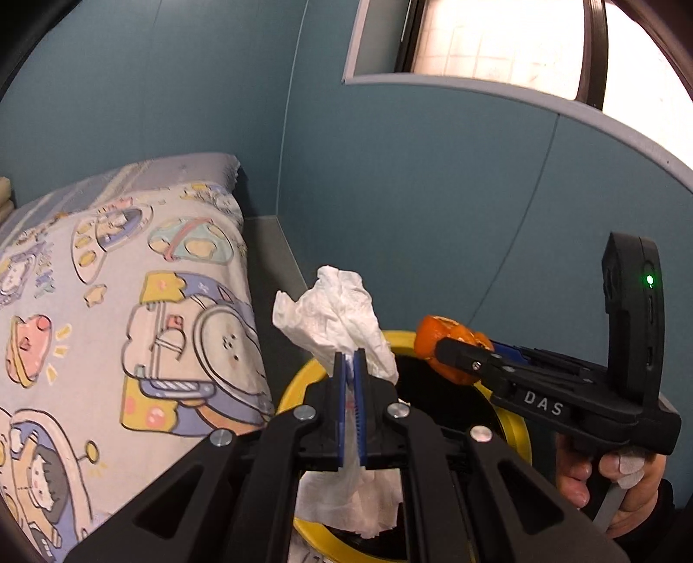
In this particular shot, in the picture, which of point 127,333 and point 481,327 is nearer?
point 127,333

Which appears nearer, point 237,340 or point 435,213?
point 237,340

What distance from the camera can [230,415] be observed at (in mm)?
235

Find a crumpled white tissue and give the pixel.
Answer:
[336, 316]

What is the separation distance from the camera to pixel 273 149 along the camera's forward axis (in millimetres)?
1392

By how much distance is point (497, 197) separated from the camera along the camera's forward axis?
1.011 ft

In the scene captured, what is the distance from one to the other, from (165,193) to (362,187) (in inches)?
22.64

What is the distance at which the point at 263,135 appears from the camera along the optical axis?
1310mm

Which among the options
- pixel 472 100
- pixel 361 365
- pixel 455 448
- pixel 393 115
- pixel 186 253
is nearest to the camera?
pixel 455 448

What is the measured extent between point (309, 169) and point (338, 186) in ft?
1.053

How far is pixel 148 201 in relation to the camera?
530 mm

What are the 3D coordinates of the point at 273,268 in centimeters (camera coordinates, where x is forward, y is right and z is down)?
(126.8, -36.2, -12.6)

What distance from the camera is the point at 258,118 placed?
1224 mm

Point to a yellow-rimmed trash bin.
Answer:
[299, 386]

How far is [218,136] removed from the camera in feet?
3.919

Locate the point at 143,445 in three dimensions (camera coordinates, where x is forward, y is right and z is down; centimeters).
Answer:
(16.3, -19.2, 14.3)

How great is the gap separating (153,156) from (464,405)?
1760mm

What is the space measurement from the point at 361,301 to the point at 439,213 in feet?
1.139

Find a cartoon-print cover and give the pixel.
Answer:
(108,325)

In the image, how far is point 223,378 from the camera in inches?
10.45
